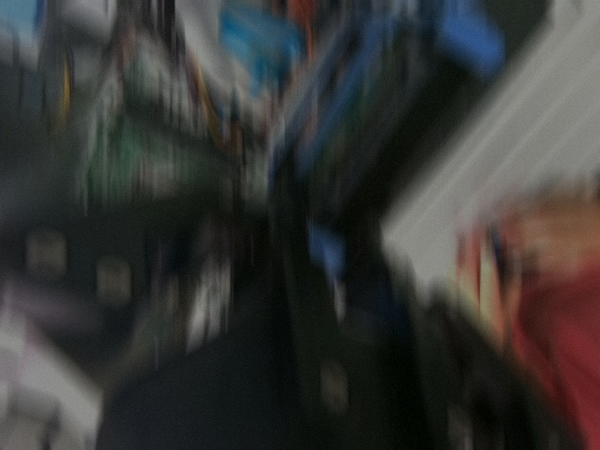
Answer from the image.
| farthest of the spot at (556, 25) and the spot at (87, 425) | the spot at (556, 25) |
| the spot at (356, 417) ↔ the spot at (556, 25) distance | 45.7 centimetres |
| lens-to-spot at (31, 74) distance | 37.0 centimetres |
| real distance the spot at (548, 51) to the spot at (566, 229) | 19.6 centimetres |
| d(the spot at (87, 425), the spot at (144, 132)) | 37.2 centimetres |
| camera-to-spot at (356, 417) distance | 6.3 centimetres |
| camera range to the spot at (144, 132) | 38.8 centimetres |
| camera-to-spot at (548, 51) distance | 38.1 centimetres |
